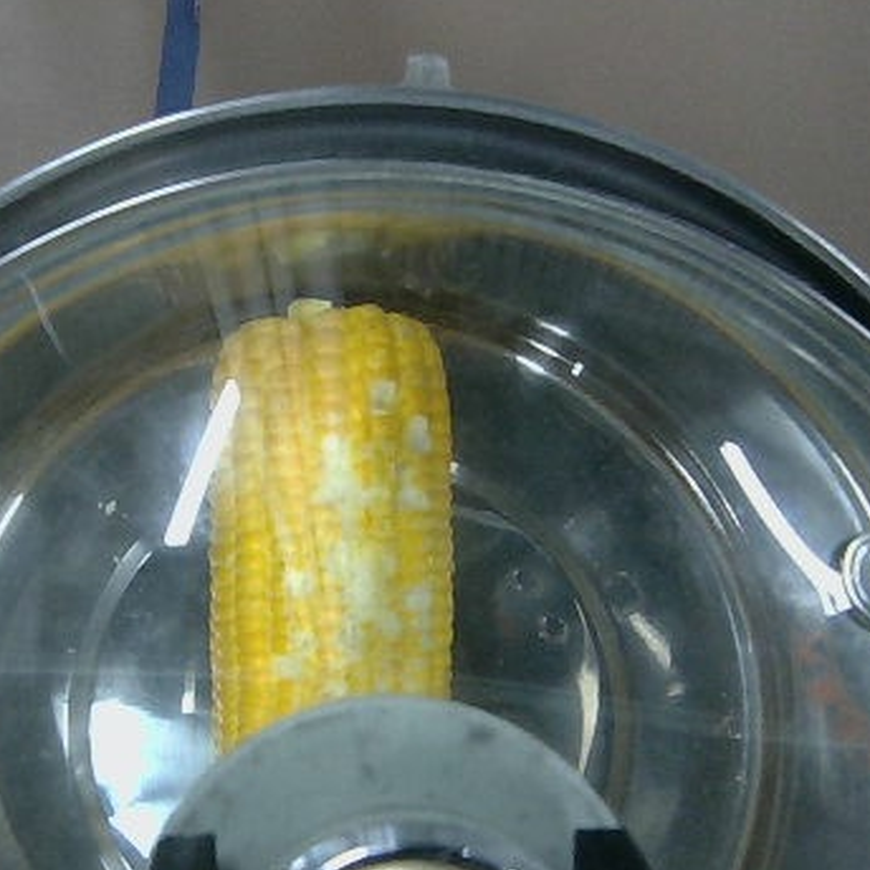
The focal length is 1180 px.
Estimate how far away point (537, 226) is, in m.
0.20
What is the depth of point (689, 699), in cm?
26.6
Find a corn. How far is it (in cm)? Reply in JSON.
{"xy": [332, 489], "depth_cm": 23.0}
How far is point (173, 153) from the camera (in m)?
0.19
